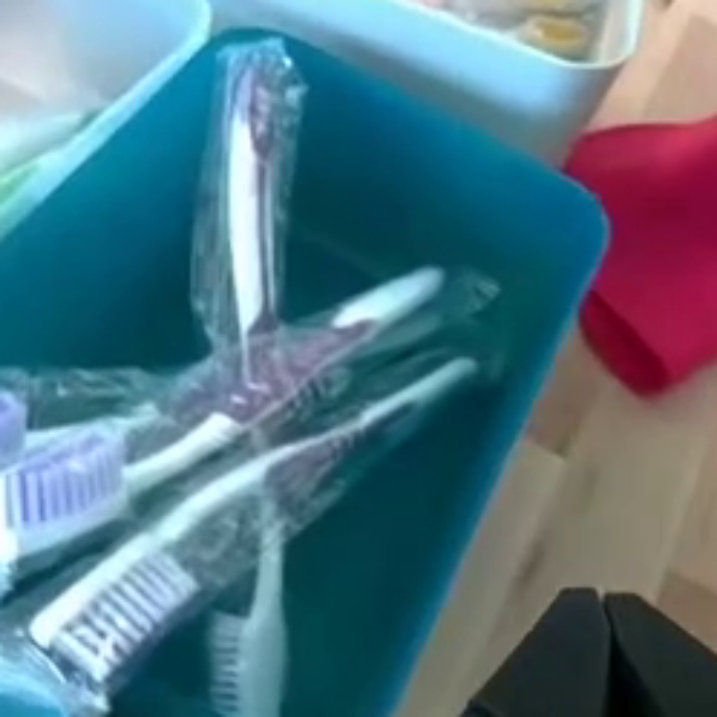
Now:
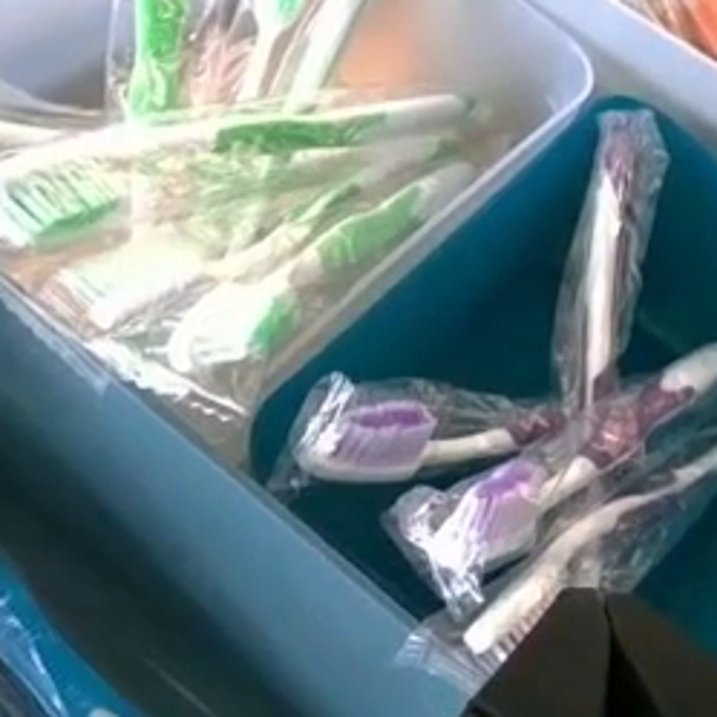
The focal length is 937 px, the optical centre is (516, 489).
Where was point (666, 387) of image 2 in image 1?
[338, 324]
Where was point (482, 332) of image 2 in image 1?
[166, 307]
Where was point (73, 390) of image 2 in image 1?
out of view
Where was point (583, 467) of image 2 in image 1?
[219, 425]
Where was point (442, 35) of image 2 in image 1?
[57, 1]
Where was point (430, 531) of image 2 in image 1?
out of view
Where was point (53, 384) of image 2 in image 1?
out of view
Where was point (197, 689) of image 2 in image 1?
out of view
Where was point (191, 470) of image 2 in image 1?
out of view
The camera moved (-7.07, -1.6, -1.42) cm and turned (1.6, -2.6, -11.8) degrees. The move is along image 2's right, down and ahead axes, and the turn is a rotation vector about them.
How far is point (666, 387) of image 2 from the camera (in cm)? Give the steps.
Same point in image 1: (338, 324)
Lens distortion: small
With the camera's turn undone = (338, 324) rotated by (-1.6, 2.6, 11.8) degrees = (416, 324)
Disparity in x = 416 - 666 = -250 px
Pixels from centre = 416 - 516 = -100 px
Depth = (focal length * move right - pixels from centre * move ahead) / disparity = (937 * (-7.07) - (-100) * (-1.42)) / (-250) = (-6624.59 - 142) / (-250) = -6766.59 / (-250) = 27.1 cm
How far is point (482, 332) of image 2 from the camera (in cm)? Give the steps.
Same point in image 1: (166, 307)
Lens distortion: small
With the camera's turn undone = (166, 307) rotated by (-1.6, 2.6, 11.8) degrees = (256, 274)
Disparity in x = 256 - 482 = -226 px
Pixels from centre = 256 - 516 = -260 px
Depth = (focal length * move right - pixels from centre * move ahead) / disparity = (937 * (-7.07) - (-260) * (-1.42)) / (-226) = (-6624.59 - 369.2) / (-226) = -6993.79 / (-226) = 30.9 cm
